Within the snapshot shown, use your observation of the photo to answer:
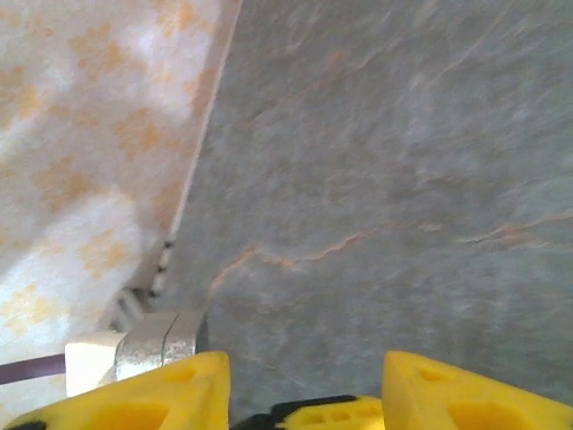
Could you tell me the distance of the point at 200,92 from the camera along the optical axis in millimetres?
546

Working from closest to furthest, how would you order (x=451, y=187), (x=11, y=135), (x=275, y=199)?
(x=451, y=187), (x=275, y=199), (x=11, y=135)

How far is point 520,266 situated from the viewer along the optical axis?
0.20 metres

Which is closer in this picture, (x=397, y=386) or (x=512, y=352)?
(x=397, y=386)

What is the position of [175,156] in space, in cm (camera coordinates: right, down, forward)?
(-13.1, -7.0, 55.1)

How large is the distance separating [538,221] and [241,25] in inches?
13.62

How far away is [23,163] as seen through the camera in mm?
465

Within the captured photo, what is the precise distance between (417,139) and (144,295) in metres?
0.40

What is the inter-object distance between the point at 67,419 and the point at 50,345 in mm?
534

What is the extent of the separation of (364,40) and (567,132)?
154mm

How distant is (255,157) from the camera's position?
0.38 metres

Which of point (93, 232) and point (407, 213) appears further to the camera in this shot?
point (93, 232)

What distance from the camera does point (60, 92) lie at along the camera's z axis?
0.47 meters

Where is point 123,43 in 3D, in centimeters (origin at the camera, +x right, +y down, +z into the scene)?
(-17.1, -18.0, 48.4)

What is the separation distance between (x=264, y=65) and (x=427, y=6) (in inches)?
6.62

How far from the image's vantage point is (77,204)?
0.51 meters

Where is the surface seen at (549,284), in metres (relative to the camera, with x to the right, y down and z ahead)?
(0.110, 0.029, 0.187)

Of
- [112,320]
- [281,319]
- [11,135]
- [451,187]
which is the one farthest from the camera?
[112,320]

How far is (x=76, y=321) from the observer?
21.34 inches

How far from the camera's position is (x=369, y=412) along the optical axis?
19.4cm

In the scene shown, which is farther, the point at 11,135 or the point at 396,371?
the point at 11,135

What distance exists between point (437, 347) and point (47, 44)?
1.449 feet

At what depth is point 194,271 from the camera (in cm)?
43.1
